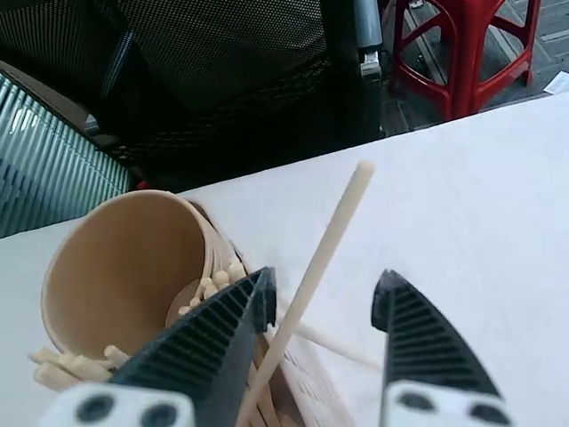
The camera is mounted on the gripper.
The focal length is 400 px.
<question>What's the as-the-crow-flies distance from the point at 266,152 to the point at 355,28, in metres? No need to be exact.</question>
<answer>about 0.23 metres</answer>
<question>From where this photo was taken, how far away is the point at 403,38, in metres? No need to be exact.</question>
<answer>about 1.09 metres</answer>
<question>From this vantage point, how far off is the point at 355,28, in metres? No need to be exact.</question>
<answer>about 0.47 metres</answer>
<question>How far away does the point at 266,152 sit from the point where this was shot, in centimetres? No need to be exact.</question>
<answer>about 62 centimetres</answer>
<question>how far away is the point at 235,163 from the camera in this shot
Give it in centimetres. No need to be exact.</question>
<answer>about 64 centimetres</answer>
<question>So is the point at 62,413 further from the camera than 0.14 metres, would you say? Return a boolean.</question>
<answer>false</answer>
